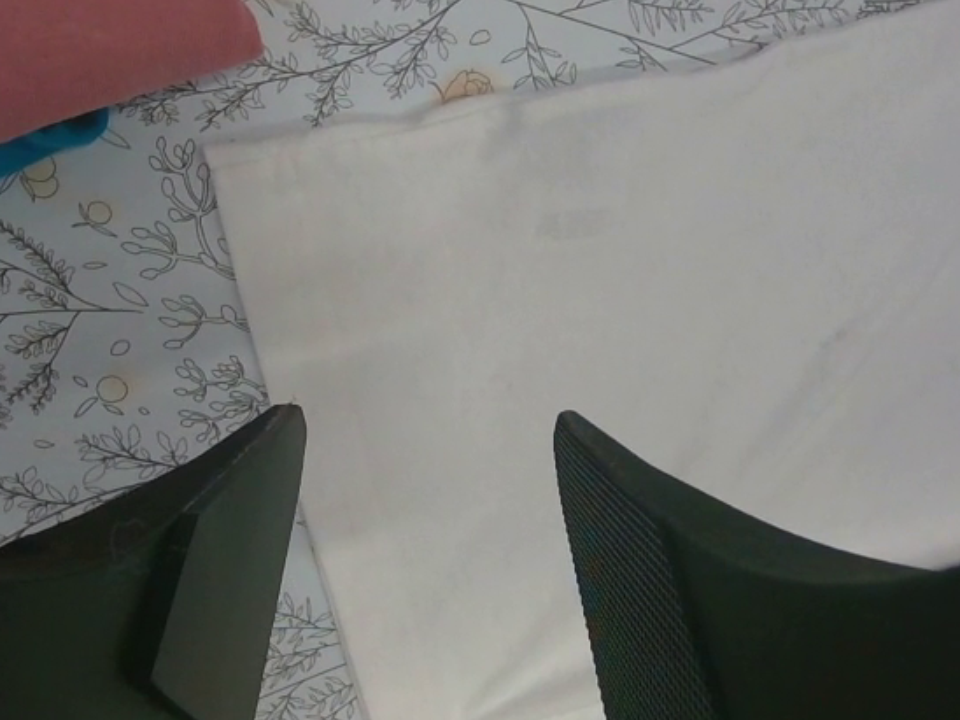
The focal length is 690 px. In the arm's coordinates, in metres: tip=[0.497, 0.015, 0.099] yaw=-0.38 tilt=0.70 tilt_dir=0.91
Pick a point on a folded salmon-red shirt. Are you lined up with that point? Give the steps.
Folded salmon-red shirt: pixel (42, 9)
Where the gripper would land if it went straight down: (370, 342)
Error right in the picture ≈ -0.077 m
Error up in the picture ≈ 0.089 m
Picture right, in the arm's axes = (cos(yaw), sin(yaw)) = (cos(-0.38), sin(-0.38)) = (0.929, -0.371)
Picture up, in the arm's axes = (-sin(yaw), cos(yaw)) = (0.371, 0.929)
Move = error right * picture right + error up * picture up = -0.077 * (0.929, -0.371) + 0.089 * (0.371, 0.929) = (-0.039, 0.111) m
New position = tip + move = (0.497, 0.015) + (-0.039, 0.111) = (0.458, 0.126) m
Length of the move = sqrt((-0.039)^2 + 0.111^2) = 0.118 m
Lined up (within 0.02 m)? 0.118 >= 0.02, so no
